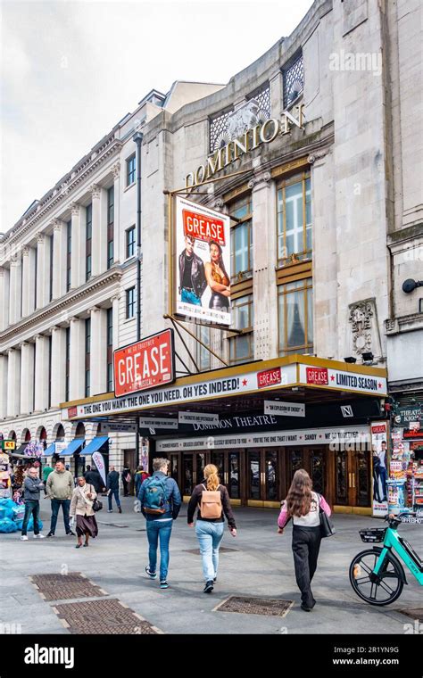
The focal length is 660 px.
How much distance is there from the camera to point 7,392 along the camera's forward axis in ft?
194

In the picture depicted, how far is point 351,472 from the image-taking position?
19.8m

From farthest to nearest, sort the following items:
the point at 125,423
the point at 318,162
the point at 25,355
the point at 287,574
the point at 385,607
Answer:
the point at 25,355, the point at 125,423, the point at 318,162, the point at 287,574, the point at 385,607

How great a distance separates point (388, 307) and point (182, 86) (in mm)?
25538

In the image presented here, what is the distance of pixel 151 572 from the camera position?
9.77m

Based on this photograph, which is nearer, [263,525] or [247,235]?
[263,525]

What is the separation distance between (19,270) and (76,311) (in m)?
17.0

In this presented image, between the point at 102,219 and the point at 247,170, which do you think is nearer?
the point at 247,170

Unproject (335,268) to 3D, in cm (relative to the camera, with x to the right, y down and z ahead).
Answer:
(411, -236, 2202)

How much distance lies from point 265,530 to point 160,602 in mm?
9008

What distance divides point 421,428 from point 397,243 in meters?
5.35

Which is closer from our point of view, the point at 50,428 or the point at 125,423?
the point at 125,423

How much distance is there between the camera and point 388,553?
7973 millimetres

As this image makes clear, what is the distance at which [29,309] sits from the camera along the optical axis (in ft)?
183

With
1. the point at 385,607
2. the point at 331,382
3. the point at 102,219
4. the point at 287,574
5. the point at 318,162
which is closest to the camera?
the point at 385,607

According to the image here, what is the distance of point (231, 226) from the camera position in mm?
27609

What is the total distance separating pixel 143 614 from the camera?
7688mm

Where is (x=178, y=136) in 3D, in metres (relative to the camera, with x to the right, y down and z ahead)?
(-1.66, -10.08, 32.84)

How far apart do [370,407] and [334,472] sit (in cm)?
270

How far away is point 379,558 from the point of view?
26.4 ft

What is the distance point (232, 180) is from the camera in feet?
88.8

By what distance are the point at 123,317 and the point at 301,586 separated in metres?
30.9

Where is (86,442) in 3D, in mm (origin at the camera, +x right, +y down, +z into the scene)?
(-7568, 6222, 39938)
